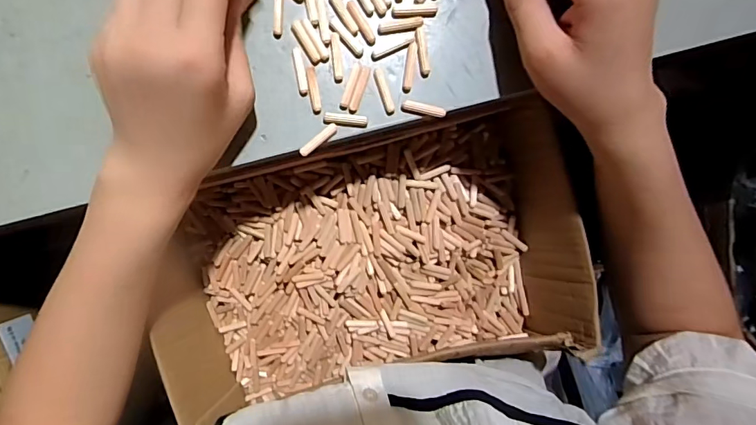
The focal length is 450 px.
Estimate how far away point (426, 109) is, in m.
0.299
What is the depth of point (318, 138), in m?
0.303
